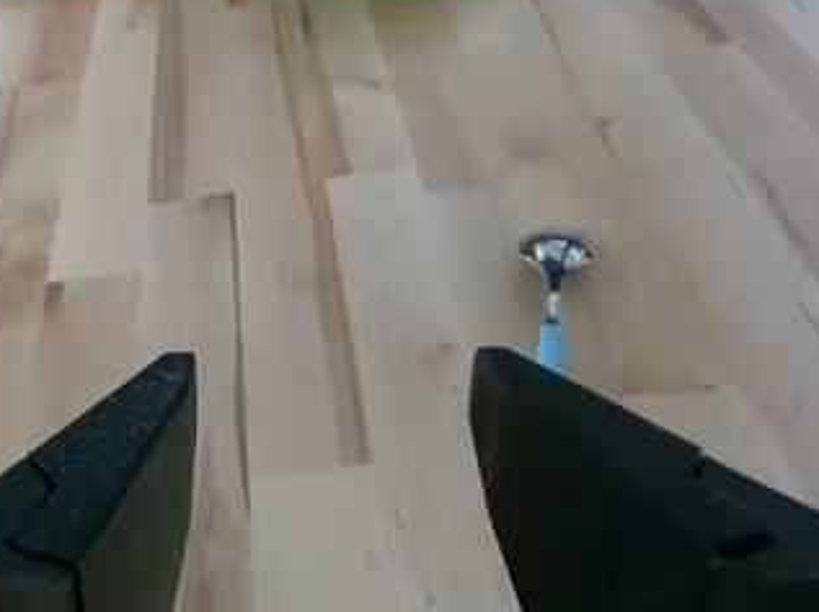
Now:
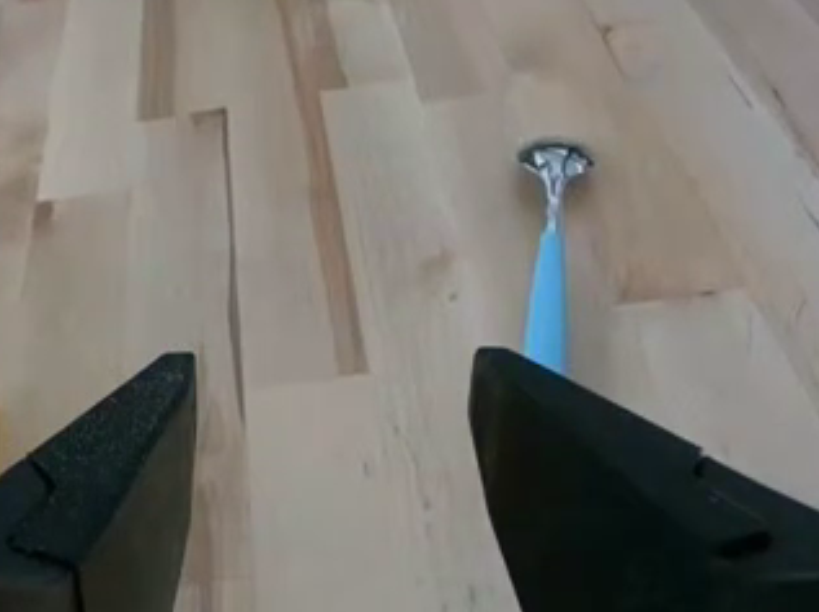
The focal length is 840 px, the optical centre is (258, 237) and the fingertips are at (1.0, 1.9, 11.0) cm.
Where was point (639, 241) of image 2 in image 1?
[638, 334]
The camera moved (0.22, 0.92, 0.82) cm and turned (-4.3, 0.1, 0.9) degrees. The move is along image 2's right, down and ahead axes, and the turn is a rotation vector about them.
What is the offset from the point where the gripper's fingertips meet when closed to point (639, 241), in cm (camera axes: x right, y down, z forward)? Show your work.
Match in image 1: (638, 334)
Lens distortion: small
Without the rotation = (638, 334) rotated by (4.3, -0.1, -0.9) degrees = (635, 265)
Parallax in y = 265 - 241 = 24 px
Pixels from centre = 265 - 237 = 28 px
Depth = (focal length · move down - pixels from centre · move ahead) / parallax = (840 · 0.92 - 28 · 0.82) / 24 = (772.8 - 22.96) / 24 = 749.84 / 24 = 31.2 cm
Right of the camera ≈ 14.3 cm
Down from the camera ≈ 0.1 cm
From the fingertips = (right, down, depth) - fingertips = (14.3, 0.1, 31.2) - (1.0, 1.9, 11.0) = (13.3, -1.8, 20.2) cm
Between the fingers? no
